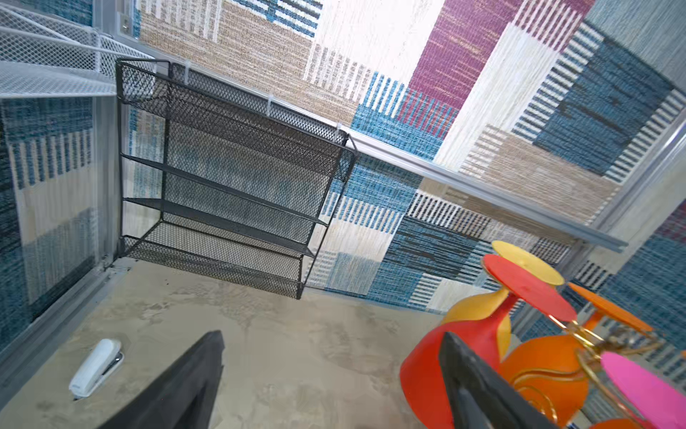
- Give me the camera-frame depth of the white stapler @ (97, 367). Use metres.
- 0.31 metres.
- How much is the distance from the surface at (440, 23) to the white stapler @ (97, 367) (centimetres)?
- 73 centimetres.
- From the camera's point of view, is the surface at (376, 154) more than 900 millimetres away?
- No.
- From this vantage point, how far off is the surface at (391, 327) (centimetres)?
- 62 centimetres.
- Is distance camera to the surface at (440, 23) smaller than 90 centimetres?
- Yes.
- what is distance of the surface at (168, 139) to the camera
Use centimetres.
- 47 centimetres.
